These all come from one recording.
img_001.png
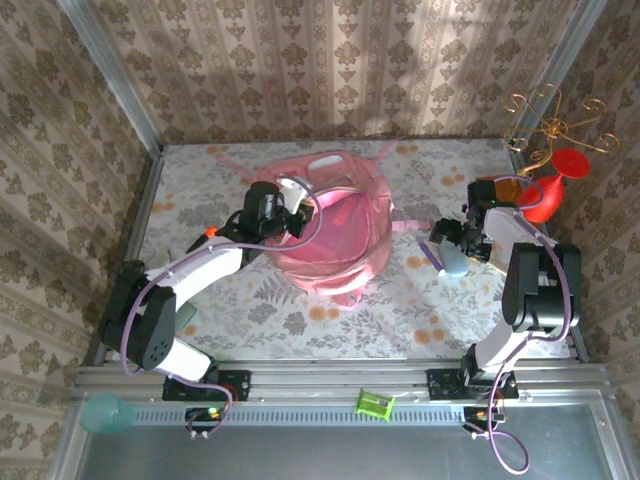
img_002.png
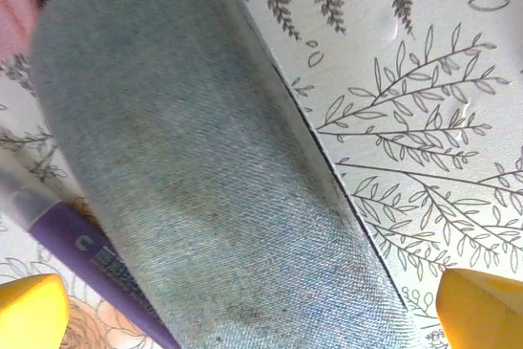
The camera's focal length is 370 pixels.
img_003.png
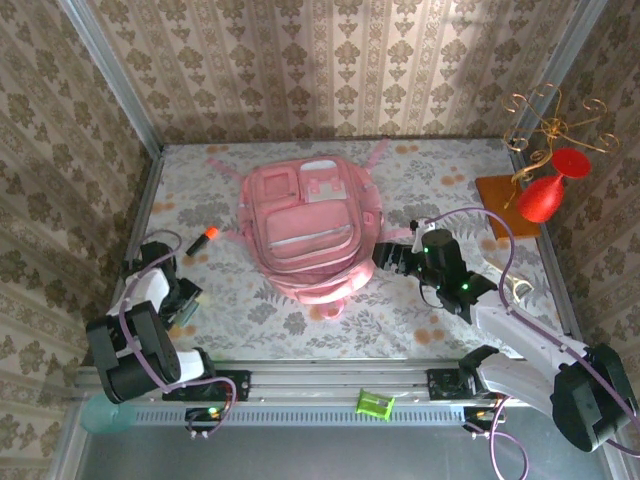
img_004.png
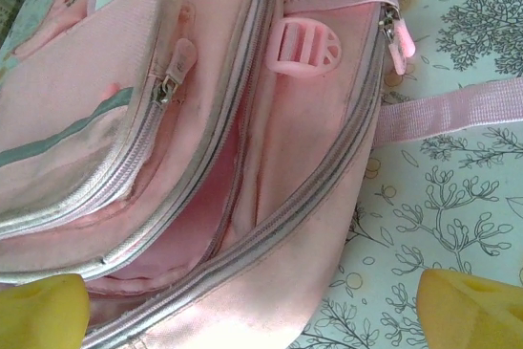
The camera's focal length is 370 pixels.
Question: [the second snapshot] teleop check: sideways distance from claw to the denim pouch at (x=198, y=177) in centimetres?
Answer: 1.4 left

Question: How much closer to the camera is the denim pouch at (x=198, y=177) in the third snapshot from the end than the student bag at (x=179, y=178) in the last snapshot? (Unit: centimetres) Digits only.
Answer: 7.3

